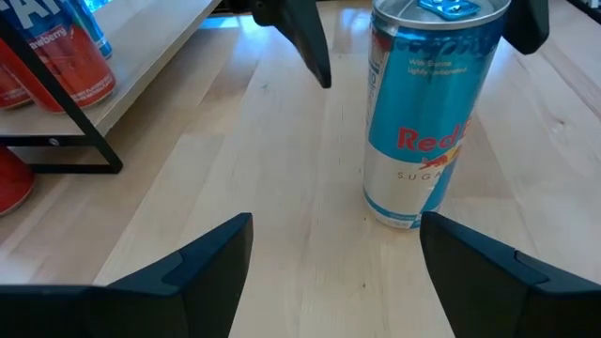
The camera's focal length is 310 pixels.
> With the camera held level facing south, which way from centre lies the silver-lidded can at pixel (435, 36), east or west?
west
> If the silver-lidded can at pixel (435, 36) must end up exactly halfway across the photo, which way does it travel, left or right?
left
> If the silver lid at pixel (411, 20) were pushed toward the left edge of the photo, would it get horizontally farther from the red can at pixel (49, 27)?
no
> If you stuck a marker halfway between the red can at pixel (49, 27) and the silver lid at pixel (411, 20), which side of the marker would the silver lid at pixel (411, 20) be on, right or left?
right
